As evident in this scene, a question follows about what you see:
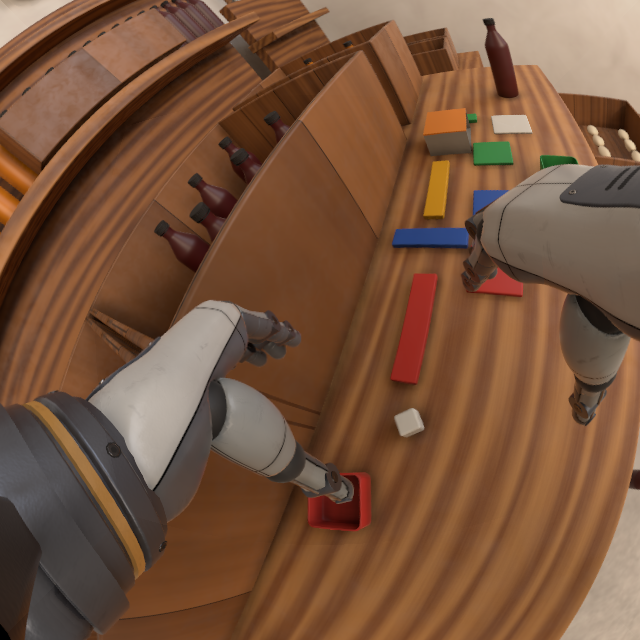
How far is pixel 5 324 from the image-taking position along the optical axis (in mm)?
436

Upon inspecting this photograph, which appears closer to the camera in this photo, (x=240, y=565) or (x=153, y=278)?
(x=240, y=565)

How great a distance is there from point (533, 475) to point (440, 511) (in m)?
0.13

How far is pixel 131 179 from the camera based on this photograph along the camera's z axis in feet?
2.28

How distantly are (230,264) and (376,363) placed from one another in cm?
26.3

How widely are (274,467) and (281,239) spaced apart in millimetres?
276

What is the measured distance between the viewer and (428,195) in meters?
0.50

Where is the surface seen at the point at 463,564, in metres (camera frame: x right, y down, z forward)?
(0.178, 0.304, 0.231)

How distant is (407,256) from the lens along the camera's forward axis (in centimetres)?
48.4

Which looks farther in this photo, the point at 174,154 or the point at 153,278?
the point at 174,154

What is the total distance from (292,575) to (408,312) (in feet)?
1.52

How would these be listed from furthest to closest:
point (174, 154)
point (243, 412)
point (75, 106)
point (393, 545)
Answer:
point (174, 154), point (75, 106), point (393, 545), point (243, 412)

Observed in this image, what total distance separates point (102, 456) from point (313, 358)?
14.28 inches

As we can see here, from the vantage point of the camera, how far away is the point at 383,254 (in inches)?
20.23

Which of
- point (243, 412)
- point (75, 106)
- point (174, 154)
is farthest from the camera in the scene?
point (174, 154)

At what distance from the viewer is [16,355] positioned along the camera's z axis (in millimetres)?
467

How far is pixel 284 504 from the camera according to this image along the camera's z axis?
38.4 centimetres

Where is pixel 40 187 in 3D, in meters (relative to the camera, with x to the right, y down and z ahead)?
(-0.599, -0.284, 0.354)

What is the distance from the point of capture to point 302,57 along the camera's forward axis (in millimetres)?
820

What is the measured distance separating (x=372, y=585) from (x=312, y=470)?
333 millimetres

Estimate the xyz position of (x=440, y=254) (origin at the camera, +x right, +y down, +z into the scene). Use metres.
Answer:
(0.205, -0.111, 0.450)

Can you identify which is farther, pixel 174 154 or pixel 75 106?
pixel 174 154

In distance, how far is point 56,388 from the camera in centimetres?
57.2
